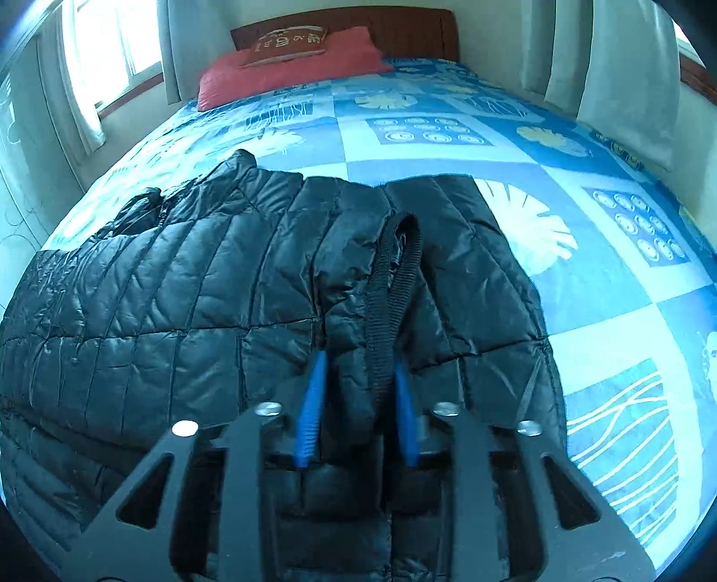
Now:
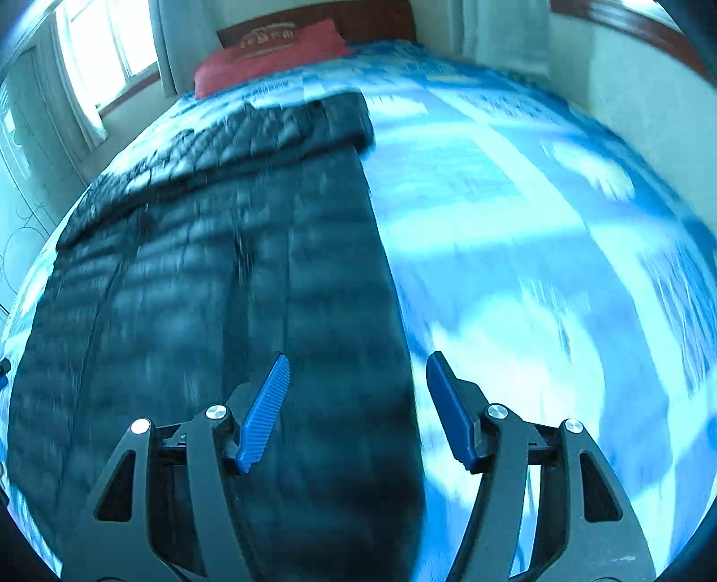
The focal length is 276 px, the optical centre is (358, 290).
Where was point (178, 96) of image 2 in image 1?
[181, 103]
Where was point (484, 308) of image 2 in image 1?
out of view
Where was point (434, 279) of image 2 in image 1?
out of view
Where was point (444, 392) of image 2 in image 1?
on the gripper
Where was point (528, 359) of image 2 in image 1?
out of view
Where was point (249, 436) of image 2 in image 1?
on the gripper
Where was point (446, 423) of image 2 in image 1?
on the gripper
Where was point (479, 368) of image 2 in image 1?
out of view
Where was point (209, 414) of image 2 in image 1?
on the gripper
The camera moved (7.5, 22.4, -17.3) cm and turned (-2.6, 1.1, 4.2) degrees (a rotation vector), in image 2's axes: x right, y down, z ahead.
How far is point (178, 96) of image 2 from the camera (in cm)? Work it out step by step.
Same point in image 1: (181, 103)
Lens distortion: too large to triangulate
Depth by eye ≈ 112.6 cm
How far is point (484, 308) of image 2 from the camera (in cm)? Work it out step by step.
Same point in image 1: out of view, so can't triangulate
Depth by eye ≈ 15.1 cm
